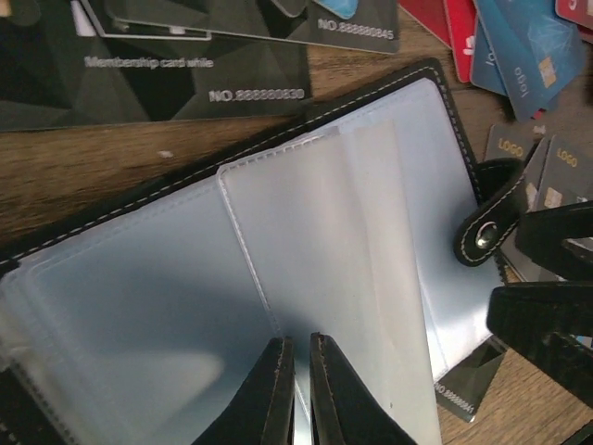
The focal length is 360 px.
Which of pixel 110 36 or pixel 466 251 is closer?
pixel 110 36

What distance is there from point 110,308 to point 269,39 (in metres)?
0.080

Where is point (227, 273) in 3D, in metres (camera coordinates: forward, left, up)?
(0.088, 0.018, -0.011)

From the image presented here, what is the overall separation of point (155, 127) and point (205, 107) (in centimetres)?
1.4

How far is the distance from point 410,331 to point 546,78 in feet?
0.397

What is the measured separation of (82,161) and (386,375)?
0.103 metres

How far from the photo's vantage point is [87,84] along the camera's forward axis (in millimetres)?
82

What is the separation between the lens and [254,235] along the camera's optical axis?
91mm

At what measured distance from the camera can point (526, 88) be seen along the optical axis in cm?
14.5

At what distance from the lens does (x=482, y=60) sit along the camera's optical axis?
0.134 metres

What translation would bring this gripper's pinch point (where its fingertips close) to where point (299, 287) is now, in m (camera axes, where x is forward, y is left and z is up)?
(0.001, 0.001, 0.018)

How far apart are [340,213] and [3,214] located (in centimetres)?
7.9

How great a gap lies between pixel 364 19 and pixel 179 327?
0.340 ft

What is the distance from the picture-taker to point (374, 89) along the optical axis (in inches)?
4.48

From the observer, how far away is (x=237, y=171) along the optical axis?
0.090 metres

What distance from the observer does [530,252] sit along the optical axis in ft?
0.432

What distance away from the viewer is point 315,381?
71 mm

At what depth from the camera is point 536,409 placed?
0.559 ft

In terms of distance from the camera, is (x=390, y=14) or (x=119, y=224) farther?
(x=390, y=14)

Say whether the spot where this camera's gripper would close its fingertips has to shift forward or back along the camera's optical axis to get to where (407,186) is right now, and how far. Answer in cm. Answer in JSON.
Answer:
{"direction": "forward", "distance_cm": 1.8}

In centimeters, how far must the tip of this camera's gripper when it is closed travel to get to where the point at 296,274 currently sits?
2.2

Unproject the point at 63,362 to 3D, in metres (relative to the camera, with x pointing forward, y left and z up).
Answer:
(0.076, 0.050, -0.029)

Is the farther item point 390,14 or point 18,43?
point 390,14

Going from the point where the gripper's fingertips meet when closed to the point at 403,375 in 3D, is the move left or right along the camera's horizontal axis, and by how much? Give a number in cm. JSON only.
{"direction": "right", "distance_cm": 3.2}

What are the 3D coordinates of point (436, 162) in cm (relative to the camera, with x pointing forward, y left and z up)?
(12.1, -4.6, 2.1)
